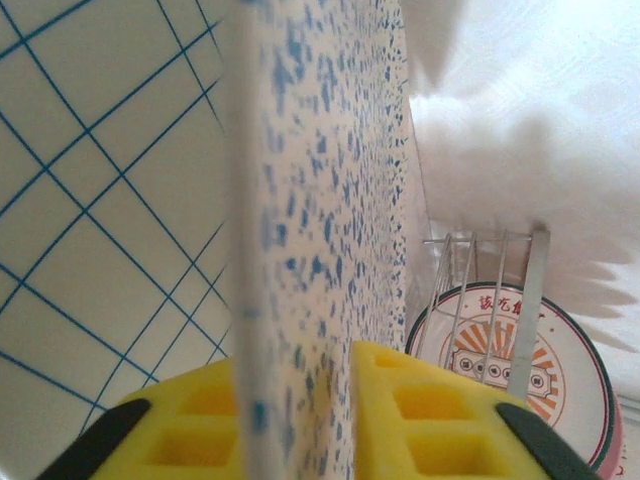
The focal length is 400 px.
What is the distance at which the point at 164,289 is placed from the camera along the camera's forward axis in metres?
0.117

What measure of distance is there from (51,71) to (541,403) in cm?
40.4

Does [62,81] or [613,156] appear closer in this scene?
[62,81]

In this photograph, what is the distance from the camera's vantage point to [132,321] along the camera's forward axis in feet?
0.358

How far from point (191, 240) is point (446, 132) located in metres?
0.250

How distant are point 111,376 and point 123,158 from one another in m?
0.058

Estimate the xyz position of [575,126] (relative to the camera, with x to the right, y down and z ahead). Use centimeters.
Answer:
(17.2, -7.6, 26.3)

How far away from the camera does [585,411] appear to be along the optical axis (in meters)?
0.336

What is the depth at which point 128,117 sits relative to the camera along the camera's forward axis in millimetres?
98

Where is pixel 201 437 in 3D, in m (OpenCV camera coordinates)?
(-0.018, 0.029, 0.059)

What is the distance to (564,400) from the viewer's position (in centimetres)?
34.3

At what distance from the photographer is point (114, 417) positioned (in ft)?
0.196

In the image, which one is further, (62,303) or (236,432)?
(62,303)

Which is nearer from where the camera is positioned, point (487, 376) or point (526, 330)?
point (526, 330)

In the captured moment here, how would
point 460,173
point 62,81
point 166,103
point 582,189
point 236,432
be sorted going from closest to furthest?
point 236,432 < point 62,81 < point 166,103 < point 582,189 < point 460,173

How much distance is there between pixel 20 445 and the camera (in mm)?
88

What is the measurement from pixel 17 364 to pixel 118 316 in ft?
0.079

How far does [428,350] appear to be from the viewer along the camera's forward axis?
356 mm

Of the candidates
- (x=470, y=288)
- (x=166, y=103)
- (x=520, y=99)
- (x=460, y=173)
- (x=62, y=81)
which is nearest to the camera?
(x=62, y=81)

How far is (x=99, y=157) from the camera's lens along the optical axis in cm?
9.3

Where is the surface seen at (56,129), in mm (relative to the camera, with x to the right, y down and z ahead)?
(-57, -24, 84)

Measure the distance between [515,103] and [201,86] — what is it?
0.751 feet

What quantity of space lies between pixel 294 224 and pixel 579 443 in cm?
38.3
